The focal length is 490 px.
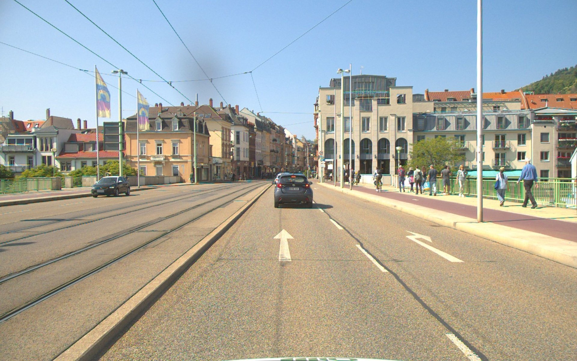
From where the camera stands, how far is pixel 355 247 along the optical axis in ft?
33.1

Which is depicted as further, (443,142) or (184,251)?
(443,142)

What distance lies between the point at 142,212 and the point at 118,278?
1203 centimetres

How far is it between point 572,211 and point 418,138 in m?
65.5

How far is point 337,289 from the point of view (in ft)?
21.1

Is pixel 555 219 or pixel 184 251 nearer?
pixel 184 251

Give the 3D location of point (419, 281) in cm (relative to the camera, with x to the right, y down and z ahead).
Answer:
(184, 144, 706)

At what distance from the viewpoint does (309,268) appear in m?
7.88

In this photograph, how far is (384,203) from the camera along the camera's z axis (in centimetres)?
2411

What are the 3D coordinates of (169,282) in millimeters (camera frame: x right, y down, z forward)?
(-1670, 1356, 6552)

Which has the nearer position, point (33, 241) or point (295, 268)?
point (295, 268)

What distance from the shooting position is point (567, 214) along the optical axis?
1485 cm

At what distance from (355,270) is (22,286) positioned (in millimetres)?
4743

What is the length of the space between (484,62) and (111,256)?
35.7 ft

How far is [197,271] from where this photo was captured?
753 cm

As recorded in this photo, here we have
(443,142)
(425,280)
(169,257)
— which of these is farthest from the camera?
(443,142)

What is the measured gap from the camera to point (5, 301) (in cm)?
552

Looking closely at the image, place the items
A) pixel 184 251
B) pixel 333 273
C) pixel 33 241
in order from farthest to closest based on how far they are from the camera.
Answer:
pixel 33 241 > pixel 184 251 > pixel 333 273

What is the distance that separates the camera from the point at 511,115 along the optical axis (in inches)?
3070

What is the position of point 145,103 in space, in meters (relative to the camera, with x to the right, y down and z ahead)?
(-15.65, -7.44, 51.58)

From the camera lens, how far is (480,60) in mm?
13546

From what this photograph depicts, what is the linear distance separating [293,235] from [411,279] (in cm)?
524

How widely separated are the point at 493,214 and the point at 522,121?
226 feet
